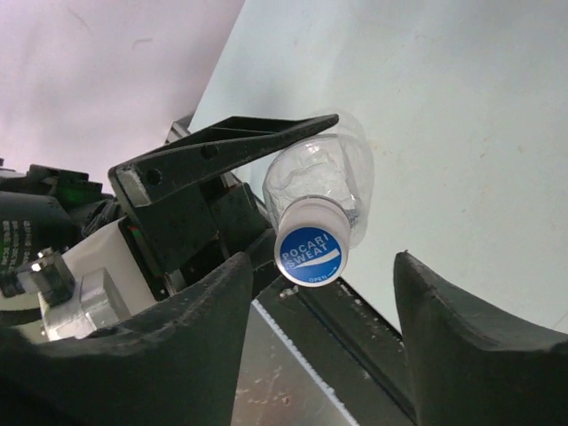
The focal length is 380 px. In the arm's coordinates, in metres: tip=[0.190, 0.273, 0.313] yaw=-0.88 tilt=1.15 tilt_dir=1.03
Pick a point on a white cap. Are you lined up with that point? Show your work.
White cap: at (311, 252)
Going straight down, the gripper lands at: (321, 259)
Error right in the image ≈ -0.002 m
Error up in the image ≈ 0.003 m
Image right, in the arm's axes = (cos(yaw), sin(yaw)) = (cos(-0.88), sin(-0.88)) = (0.637, -0.771)
Image up, in the arm's axes = (-sin(yaw), cos(yaw)) = (0.771, 0.637)
Move = error right × image right + error up × image up = -0.002 × (0.637, -0.771) + 0.003 × (0.771, 0.637) = (0.001, 0.003) m
Goal = tip + move = (0.190, 0.273) + (0.001, 0.003) = (0.191, 0.276) m
Length of the move = √(0.001² + 0.003²) = 0.003 m
Lined up (within 0.02 m)? 0.003 < 0.02, so yes
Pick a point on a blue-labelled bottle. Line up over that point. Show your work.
Blue-labelled bottle: at (319, 181)
Going straight down, the gripper lands at: (321, 259)
Error right in the image ≈ -0.019 m
Error up in the image ≈ 0.038 m
Image right, in the arm's axes = (cos(yaw), sin(yaw)) = (cos(-0.88), sin(-0.88)) = (0.637, -0.771)
Image up, in the arm's axes = (-sin(yaw), cos(yaw)) = (0.771, 0.637)
Move = error right × image right + error up × image up = -0.019 × (0.637, -0.771) + 0.038 × (0.771, 0.637) = (0.017, 0.039) m
Goal = tip + move = (0.190, 0.273) + (0.017, 0.039) = (0.207, 0.312) m
Length of the move = √(0.017² + 0.039²) = 0.043 m
Lined up before the move (within 0.02 m)? 0.043 ≥ 0.02, so no
